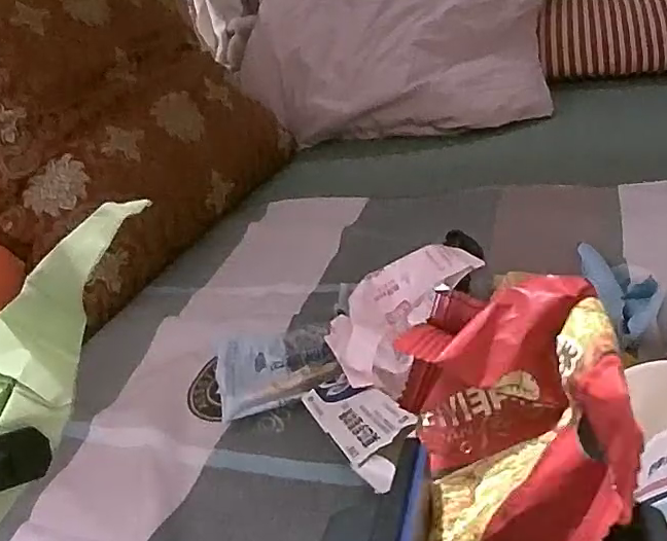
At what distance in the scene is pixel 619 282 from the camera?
0.442 meters

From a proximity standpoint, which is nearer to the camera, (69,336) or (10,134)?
(69,336)

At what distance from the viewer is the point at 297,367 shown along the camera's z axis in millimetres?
469

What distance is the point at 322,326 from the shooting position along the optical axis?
51.4 cm

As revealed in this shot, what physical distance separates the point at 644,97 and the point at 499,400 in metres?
0.897

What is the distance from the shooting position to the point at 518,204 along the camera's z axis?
62.1 centimetres

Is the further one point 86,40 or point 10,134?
point 86,40

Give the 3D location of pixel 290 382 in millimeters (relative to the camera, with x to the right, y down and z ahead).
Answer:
(-31, 77, 439)

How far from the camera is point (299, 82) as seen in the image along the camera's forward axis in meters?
0.937

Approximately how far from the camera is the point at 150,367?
53.0 centimetres

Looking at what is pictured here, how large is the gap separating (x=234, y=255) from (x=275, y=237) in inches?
1.96

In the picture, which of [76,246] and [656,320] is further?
[656,320]

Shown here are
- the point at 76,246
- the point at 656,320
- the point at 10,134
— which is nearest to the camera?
the point at 76,246

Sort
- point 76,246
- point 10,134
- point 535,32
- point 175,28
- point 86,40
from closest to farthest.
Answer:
point 76,246, point 10,134, point 86,40, point 175,28, point 535,32

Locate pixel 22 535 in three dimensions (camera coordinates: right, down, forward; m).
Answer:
(-0.233, 0.177, 0.385)

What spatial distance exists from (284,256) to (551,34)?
61.9 cm

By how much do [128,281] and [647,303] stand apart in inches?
19.51

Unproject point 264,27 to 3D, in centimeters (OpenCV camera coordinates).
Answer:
(-12.9, -39.0, 98.1)

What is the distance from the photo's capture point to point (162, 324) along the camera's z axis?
58.9 cm

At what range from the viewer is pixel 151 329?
0.582 meters

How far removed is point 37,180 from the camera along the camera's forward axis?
0.617m

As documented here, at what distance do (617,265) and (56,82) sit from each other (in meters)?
0.608

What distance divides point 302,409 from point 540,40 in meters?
0.777
